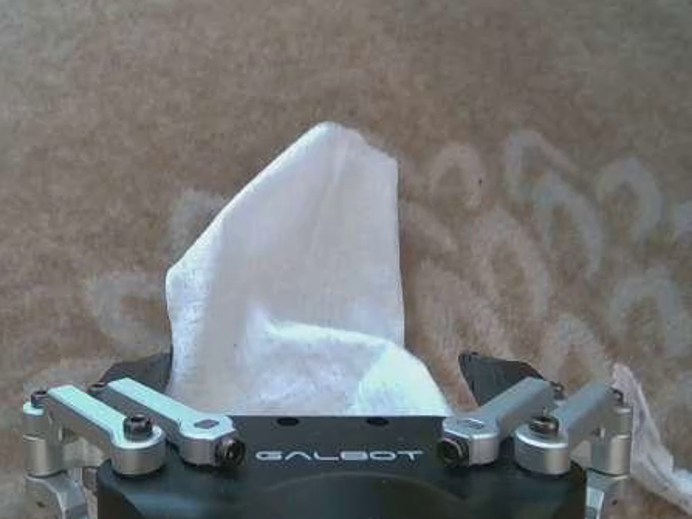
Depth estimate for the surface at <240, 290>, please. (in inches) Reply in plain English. The surface at <240, 290> is at a depth of 10 in.
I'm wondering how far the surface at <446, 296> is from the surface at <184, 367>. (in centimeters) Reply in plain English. The actual distance between the surface at <184, 367> and the surface at <446, 296> is close to 12 cm.
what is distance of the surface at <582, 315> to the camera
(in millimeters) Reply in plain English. The camera is separated from the surface at <582, 315> by 295 mm.
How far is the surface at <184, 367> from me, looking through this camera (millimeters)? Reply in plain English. The distance between the lens and the surface at <184, 367> is 229 mm.
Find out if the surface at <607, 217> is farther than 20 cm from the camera Yep.
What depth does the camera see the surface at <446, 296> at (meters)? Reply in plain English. The surface at <446, 296> sits 0.28 m from the camera.
